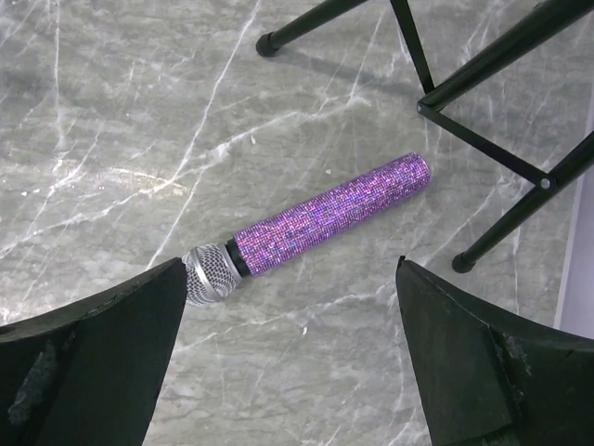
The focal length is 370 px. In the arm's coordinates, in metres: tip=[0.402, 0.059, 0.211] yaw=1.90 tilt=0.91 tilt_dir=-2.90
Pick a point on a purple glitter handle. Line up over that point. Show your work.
Purple glitter handle: at (277, 239)
Going straight down, the gripper lands at: (280, 249)
Error right in the image: about -0.002 m
Error up in the image: about 0.008 m
Image right, in the arm's axes = (cos(yaw), sin(yaw)) = (cos(1.90), sin(1.90)) = (-0.323, 0.946)
Image up, in the arm's axes = (-sin(yaw), cos(yaw)) = (-0.946, -0.323)
Move = error right * image right + error up * image up = -0.002 * (-0.323, 0.946) + 0.008 * (-0.946, -0.323) = (-0.007, -0.004) m
New position = tip + move = (0.402, 0.059) + (-0.007, -0.004) = (0.395, 0.055) m
Length of the move = sqrt((-0.007)^2 + (-0.004)^2) = 0.008 m
Lined up before the move (within 0.02 m)? 0.008 < 0.02, so yes
